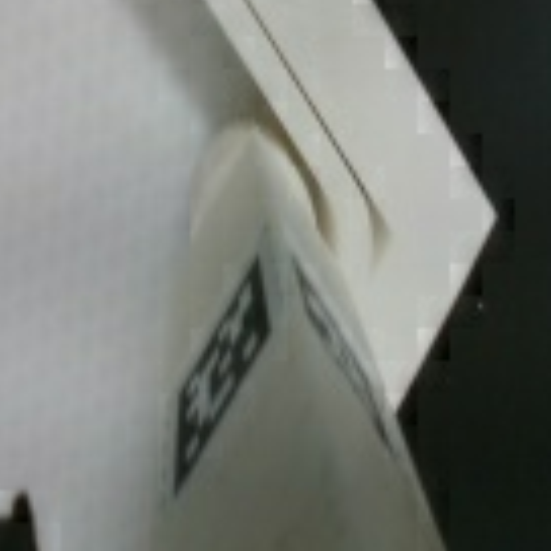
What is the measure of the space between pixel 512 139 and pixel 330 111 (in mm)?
70

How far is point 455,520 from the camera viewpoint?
0.718ft

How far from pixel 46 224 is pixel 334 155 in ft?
0.27

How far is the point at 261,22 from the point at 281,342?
0.08 meters

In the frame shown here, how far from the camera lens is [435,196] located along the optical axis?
0.559ft

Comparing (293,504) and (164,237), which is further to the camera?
(164,237)

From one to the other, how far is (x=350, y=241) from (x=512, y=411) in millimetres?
81

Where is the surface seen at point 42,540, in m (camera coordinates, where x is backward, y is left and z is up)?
(-0.197, 0.071, -0.046)

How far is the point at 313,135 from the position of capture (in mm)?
163

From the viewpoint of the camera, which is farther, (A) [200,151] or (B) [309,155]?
(A) [200,151]

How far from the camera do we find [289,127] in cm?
16.2

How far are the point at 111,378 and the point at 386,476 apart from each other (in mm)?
125

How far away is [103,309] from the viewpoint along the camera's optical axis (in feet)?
0.62

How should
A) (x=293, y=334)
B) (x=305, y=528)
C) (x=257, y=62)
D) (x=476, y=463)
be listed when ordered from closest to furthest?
(x=305, y=528) → (x=293, y=334) → (x=257, y=62) → (x=476, y=463)

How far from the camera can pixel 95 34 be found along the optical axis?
0.576 feet

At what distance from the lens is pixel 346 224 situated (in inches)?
6.60

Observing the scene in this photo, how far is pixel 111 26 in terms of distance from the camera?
17.6 centimetres

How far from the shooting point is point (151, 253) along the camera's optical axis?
0.616 ft

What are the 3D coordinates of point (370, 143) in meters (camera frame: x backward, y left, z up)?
(-0.165, -0.025, 0.019)

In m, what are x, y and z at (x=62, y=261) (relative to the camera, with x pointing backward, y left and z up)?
(-0.185, 0.062, 0.002)

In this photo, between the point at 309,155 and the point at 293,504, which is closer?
the point at 293,504

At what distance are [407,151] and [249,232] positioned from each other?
2.43 inches

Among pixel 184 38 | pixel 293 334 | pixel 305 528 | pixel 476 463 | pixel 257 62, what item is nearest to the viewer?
pixel 305 528
